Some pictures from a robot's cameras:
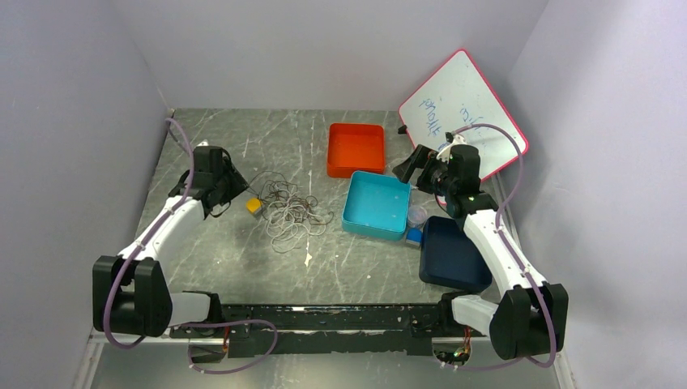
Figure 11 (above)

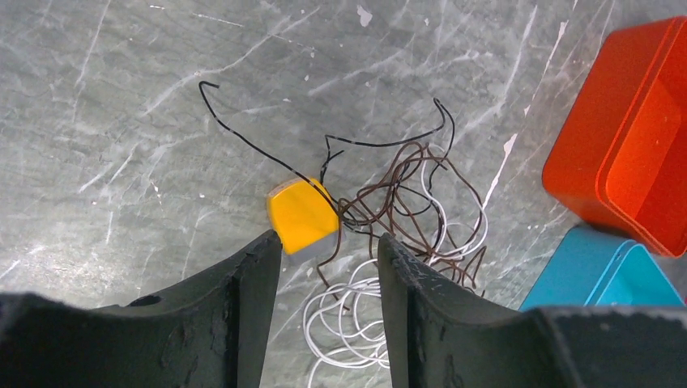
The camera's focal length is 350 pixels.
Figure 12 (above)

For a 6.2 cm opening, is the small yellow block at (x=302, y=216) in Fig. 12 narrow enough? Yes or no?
yes
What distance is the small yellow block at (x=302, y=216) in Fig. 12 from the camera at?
23.0 cm
